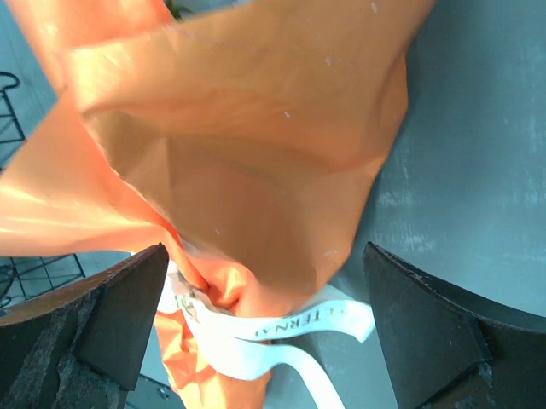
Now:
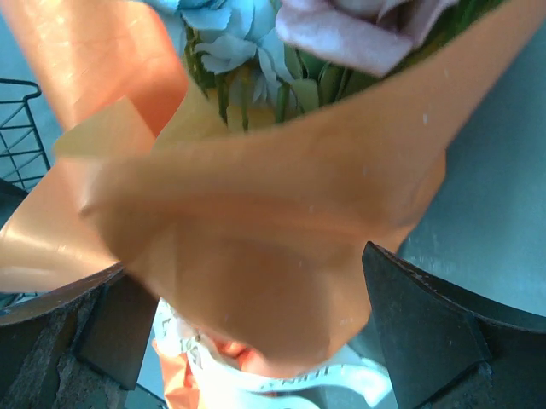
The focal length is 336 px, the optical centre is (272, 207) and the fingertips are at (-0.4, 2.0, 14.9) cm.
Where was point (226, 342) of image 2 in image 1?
[220, 289]
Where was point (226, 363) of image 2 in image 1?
[221, 312]
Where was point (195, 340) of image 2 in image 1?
[190, 297]
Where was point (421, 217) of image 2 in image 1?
[390, 148]
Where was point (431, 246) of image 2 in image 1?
[403, 180]
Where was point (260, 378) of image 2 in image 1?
[254, 321]
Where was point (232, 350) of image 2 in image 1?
[225, 300]
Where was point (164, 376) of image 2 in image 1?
[161, 343]
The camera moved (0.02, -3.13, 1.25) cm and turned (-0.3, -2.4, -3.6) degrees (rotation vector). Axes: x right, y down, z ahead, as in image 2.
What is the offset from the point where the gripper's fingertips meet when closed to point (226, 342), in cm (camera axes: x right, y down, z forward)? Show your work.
Match in image 1: (220, 289)
Lens distortion: small
With the camera's turn undone = (220, 289) rotated by (0.3, 2.4, 3.6) degrees = (229, 284)
Disparity in y = 284 - 342 = -58 px
Pixels from centre = 284 - 207 = 77 px
Depth = (focal length · move down - pixels from centre · move ahead) / disparity = (336 · (-3.13) - 77 · 1.25) / (-58) = (-1051.68 - 96.25) / (-58) = -1147.93 / (-58) = 19.8 cm
Right of the camera ≈ -2.8 cm
Down from the camera ≈ 8.1 cm
From the fingertips = (right, down, depth) - fingertips = (-2.8, 8.1, 19.8) - (-0.4, 2.0, 14.9) = (-2.4, 6.1, 4.9) cm
Between the fingers? no
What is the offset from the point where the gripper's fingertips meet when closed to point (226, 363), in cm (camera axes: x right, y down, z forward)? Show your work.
Match in image 1: (221, 312)
Lens distortion: small
With the camera's turn undone = (221, 312) rotated by (0.3, 2.4, 3.6) degrees = (229, 307)
Disparity in y = 307 - 363 = -56 px
Pixels from centre = 307 - 207 = 100 px
Depth = (focal length · move down - pixels from centre · move ahead) / disparity = (336 · (-3.13) - 100 · 1.25) / (-56) = (-1051.68 - 125) / (-56) = -1176.68 / (-56) = 21.0 cm
Right of the camera = (x - centre x) · depth / focal length = (226 - 272) · 21.0 / 336 = -2.9 cm
Down from the camera = (y - centre y) · depth / focal length = (363 - 207) · 21.0 / 336 = 9.8 cm
From the fingertips = (right, down, depth) - fingertips = (-2.9, 9.8, 21.0) - (-0.4, 2.0, 14.9) = (-2.5, 7.8, 6.1) cm
Between the fingers? no
